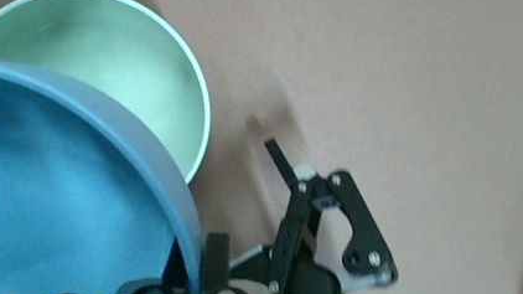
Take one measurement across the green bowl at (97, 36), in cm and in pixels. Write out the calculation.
Physical span ≈ 11.3 cm
Edge pixels: (5, 6), (210, 118)
Span in pixels = √((210 − 5)² + (118 − 6)²) = 234 px
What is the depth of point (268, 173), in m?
0.324
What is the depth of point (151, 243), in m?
0.180
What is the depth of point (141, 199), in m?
0.178
